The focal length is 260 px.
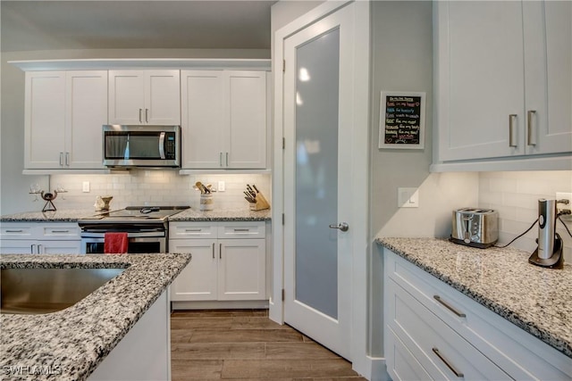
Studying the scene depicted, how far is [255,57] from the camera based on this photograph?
3.21m

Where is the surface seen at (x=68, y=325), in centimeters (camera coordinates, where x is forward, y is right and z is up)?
(57, -47, -29)

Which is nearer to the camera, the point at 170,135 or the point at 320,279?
the point at 320,279

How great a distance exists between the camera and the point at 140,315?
65 cm

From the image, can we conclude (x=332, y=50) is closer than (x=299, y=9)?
Yes

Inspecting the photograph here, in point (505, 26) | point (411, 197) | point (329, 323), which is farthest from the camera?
point (329, 323)

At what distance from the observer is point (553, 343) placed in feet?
2.12

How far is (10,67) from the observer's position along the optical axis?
10.1 feet

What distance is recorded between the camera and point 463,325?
985 millimetres

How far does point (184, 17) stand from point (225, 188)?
180 centimetres

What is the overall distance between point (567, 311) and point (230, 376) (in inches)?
69.5

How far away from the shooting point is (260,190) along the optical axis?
3127 millimetres

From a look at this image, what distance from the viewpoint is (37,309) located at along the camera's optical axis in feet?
3.17

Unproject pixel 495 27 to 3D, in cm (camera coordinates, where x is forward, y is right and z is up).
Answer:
(119, 95, 74)

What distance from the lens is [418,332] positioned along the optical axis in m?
1.27

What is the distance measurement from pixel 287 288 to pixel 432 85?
1.85 m

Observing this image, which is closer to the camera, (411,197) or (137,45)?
(411,197)

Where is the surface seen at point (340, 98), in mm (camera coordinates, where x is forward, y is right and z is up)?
(1815, 374, 637)

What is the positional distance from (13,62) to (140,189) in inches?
68.8

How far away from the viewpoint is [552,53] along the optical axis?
0.98 m

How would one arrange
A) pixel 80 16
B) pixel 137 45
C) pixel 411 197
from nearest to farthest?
pixel 411 197, pixel 80 16, pixel 137 45

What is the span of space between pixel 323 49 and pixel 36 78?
3039 mm

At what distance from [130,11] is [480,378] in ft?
11.9
